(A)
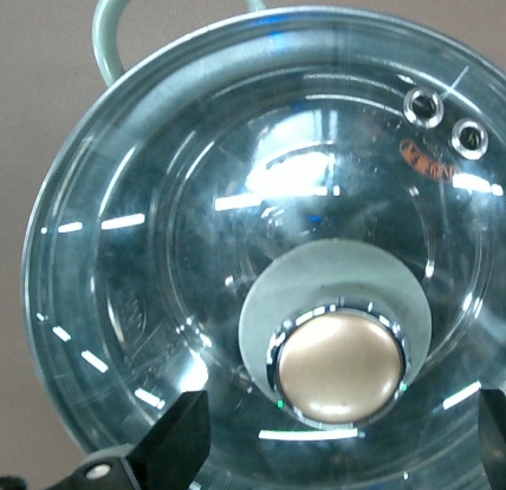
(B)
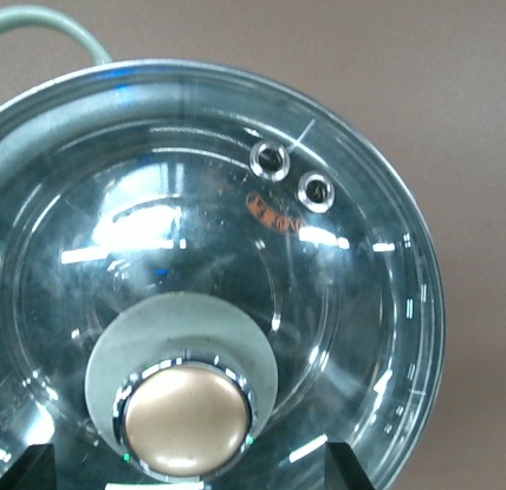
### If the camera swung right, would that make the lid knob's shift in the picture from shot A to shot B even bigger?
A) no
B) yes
B)

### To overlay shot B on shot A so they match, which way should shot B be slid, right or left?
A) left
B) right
B)

